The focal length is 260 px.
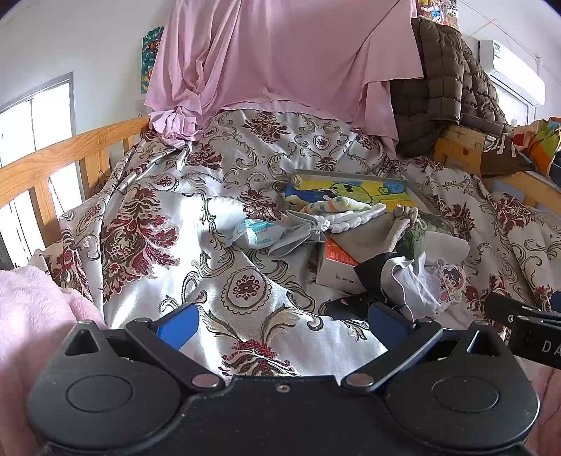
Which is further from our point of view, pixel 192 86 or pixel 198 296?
pixel 192 86

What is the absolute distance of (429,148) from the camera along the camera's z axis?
87.2 cm

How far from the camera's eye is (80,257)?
25.6cm

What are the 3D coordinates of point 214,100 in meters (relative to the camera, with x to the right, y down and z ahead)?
(-0.309, -0.632, 1.020)

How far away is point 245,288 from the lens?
323mm

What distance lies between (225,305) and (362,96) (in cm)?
103.5

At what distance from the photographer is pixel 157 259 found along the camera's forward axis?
30.4cm

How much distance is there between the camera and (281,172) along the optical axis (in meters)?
0.733

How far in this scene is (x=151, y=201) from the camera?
355mm

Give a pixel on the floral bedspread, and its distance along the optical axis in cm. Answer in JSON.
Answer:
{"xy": [168, 246], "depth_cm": 32.9}

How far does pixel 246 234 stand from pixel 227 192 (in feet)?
0.883

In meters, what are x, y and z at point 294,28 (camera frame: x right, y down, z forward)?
(0.050, -1.020, 0.945)

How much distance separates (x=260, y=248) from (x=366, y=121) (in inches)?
31.88

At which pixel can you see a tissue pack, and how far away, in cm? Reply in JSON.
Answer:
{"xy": [258, 233], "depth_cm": 40.1}

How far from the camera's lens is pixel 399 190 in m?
0.720

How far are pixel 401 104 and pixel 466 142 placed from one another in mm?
321

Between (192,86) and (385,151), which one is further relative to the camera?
(192,86)

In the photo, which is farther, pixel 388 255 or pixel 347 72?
pixel 347 72

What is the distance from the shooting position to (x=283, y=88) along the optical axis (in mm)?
1058
